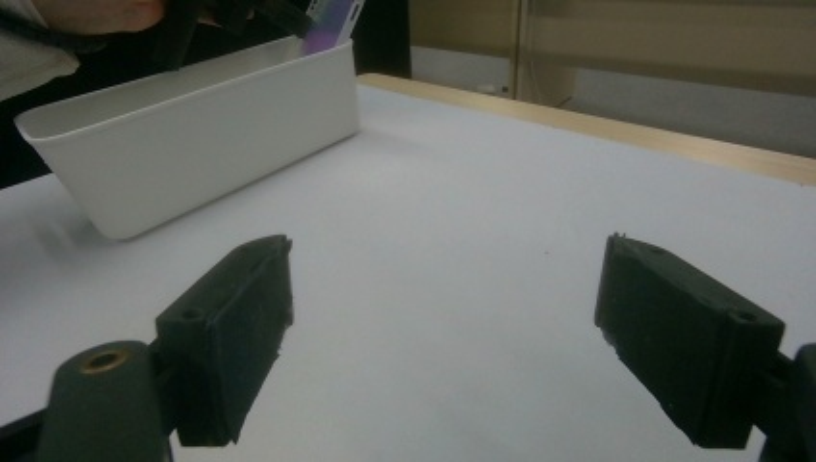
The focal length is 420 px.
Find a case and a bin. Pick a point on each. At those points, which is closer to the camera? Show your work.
Case: pixel (331, 20), depth ≈ 38.7 cm
Bin: pixel (210, 135), depth ≈ 34.3 cm
Compare the depths: 34.3 < 38.7
Answer: bin
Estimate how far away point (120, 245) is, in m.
0.336
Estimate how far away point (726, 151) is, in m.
0.382
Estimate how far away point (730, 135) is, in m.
1.655
